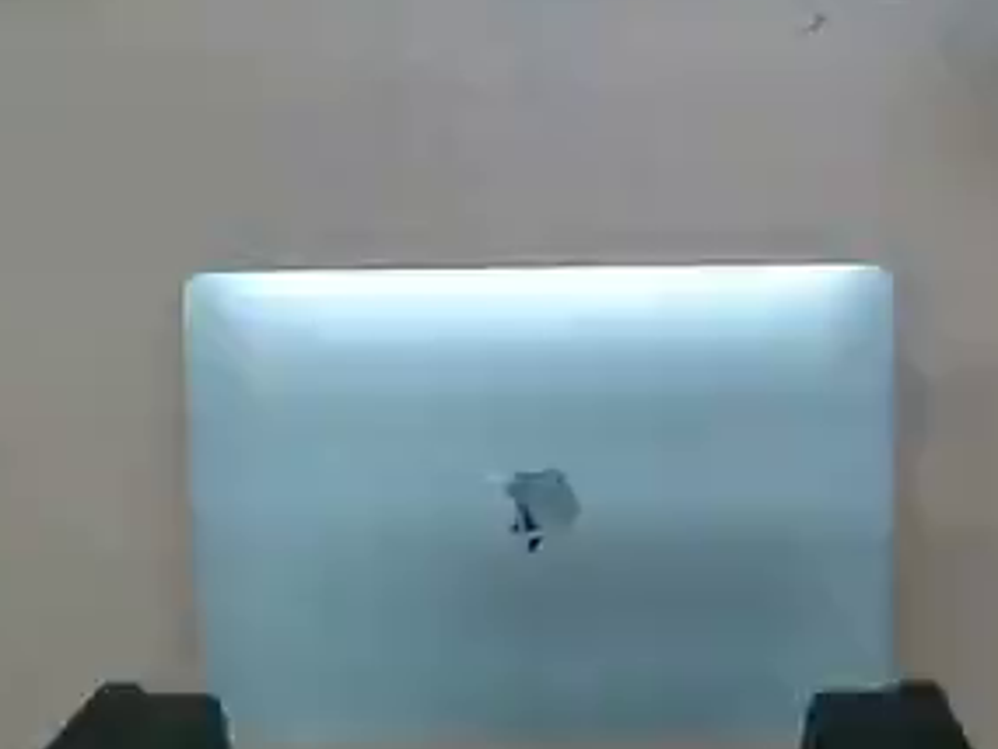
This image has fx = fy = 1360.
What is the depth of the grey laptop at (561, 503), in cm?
59.5
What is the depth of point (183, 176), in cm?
58.5
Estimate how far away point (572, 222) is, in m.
0.587
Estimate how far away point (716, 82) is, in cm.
58.0
